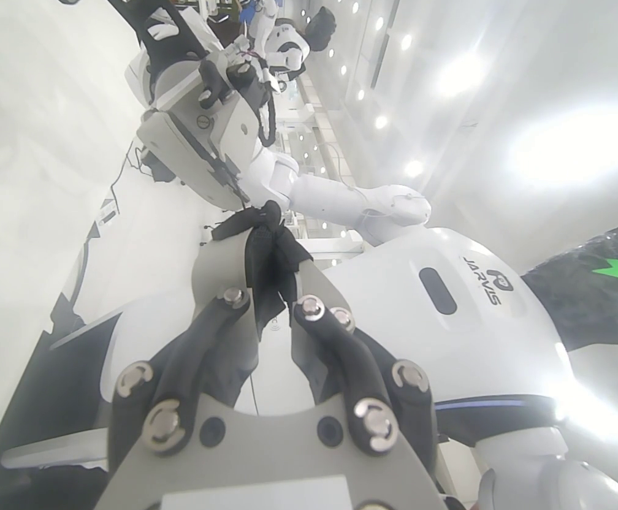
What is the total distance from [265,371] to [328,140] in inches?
254.85

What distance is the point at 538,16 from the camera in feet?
11.531

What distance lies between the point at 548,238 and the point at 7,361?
204.16 inches

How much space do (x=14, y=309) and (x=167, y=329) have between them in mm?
162

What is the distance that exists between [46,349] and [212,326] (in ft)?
2.487

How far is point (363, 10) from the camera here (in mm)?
5243

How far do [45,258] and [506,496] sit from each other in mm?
587

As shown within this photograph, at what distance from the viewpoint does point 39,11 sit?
0.258 metres

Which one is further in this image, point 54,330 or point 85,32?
point 54,330

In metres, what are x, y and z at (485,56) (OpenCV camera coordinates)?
(2.486, -2.872, 4.060)

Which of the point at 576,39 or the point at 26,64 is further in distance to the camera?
the point at 576,39

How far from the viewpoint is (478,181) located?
15.160 feet

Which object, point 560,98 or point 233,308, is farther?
point 560,98

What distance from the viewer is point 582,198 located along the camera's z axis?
3696 mm

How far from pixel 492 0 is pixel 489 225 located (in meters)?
3.142

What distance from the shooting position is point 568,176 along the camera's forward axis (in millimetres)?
3727

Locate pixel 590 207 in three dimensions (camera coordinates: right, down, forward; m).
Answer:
(3.320, -0.594, 3.662)

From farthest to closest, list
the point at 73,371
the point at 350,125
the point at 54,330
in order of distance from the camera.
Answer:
the point at 350,125, the point at 54,330, the point at 73,371

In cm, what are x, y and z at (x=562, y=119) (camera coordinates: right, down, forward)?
(304.0, -167.4, 360.9)

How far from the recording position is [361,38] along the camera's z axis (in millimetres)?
5462

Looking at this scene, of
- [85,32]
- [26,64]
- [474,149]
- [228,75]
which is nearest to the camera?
[228,75]

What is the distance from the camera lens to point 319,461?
57mm

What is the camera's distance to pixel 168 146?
0.161m
